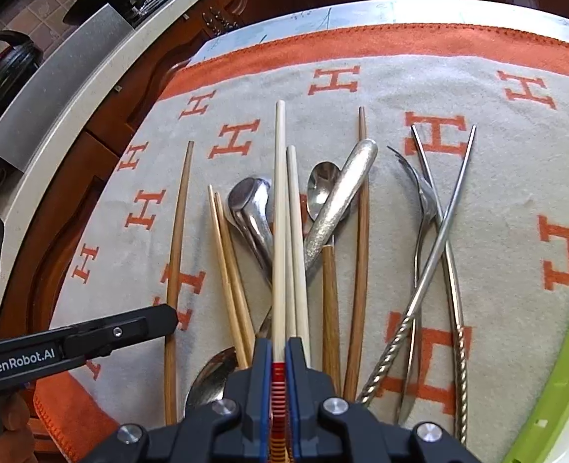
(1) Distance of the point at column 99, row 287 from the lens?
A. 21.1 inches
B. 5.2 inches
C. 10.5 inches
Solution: C
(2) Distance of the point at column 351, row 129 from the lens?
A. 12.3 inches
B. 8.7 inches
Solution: B
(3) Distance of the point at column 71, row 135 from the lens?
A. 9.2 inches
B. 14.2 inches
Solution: B
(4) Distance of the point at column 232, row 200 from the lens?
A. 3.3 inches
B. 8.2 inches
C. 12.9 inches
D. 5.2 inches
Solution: B
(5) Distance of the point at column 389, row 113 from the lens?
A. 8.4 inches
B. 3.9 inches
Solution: A
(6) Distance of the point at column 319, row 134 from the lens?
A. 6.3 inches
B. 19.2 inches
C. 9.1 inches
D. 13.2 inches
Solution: C
